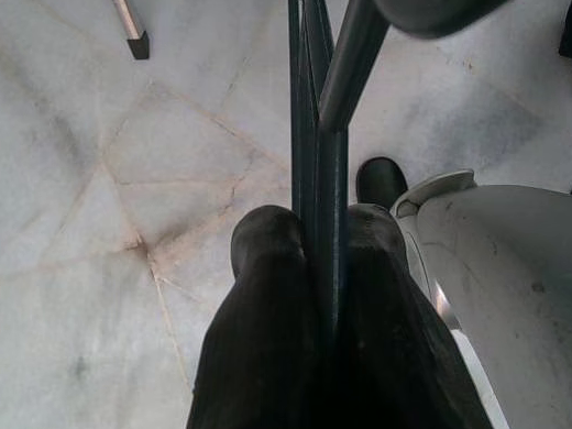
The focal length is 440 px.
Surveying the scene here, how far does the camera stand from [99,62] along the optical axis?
618 millimetres

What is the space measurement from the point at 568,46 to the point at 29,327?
87.8 centimetres

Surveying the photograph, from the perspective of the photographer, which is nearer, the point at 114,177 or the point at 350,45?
the point at 350,45

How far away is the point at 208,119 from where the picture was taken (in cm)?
62.0

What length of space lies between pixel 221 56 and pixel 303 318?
1.964 ft

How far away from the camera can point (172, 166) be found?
2.079 feet

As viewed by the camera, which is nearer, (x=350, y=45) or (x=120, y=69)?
(x=350, y=45)

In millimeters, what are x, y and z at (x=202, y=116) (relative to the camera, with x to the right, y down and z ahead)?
(-118, -139, 620)

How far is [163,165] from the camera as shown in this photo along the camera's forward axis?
2.082ft

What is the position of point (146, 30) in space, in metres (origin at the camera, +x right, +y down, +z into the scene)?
(-0.196, -0.259, 0.607)

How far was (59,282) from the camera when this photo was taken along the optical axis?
0.676 metres

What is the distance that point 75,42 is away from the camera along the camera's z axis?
61.5 cm

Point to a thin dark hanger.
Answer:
[305, 99]

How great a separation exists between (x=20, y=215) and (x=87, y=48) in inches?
10.73

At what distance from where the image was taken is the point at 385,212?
86mm

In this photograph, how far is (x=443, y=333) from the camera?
0.209 ft

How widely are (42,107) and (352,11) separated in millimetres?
686
